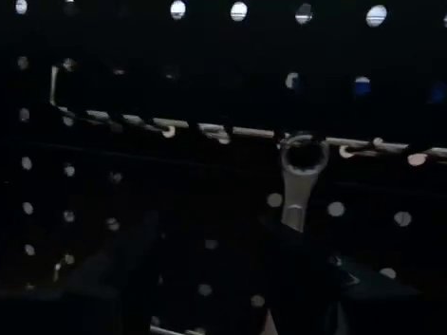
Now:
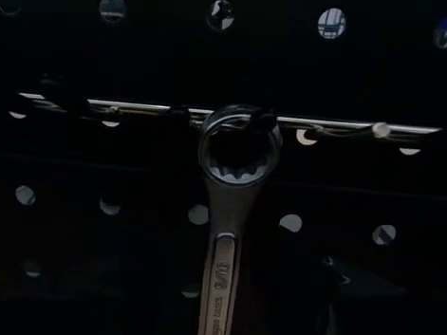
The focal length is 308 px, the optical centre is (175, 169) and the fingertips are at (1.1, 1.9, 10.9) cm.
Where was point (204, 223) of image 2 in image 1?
[278, 205]
